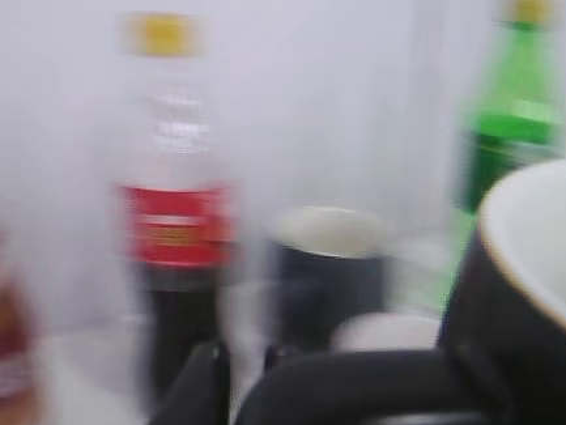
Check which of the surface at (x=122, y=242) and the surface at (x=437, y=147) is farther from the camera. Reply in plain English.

Looks like the surface at (x=437, y=147).

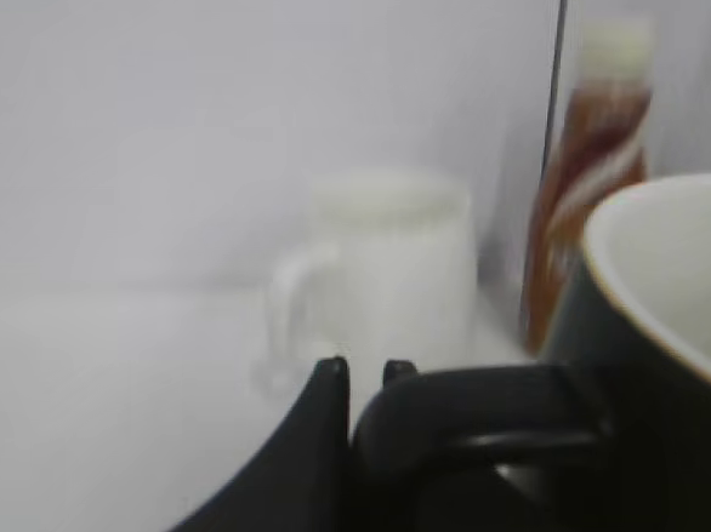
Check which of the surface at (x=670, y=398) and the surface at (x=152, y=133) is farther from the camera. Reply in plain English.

Looks like the surface at (x=152, y=133).

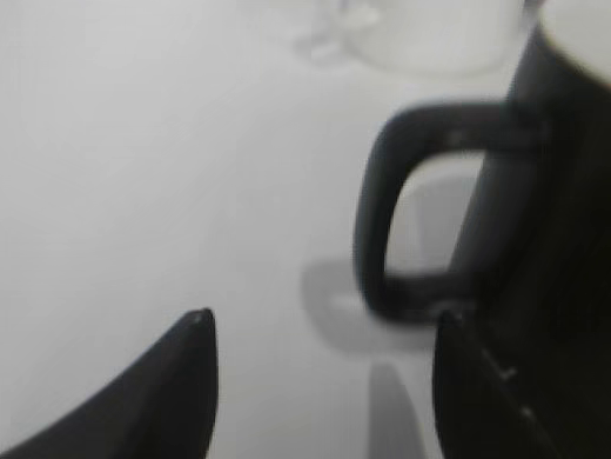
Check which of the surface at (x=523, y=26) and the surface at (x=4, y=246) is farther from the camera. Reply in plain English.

Looks like the surface at (x=523, y=26).

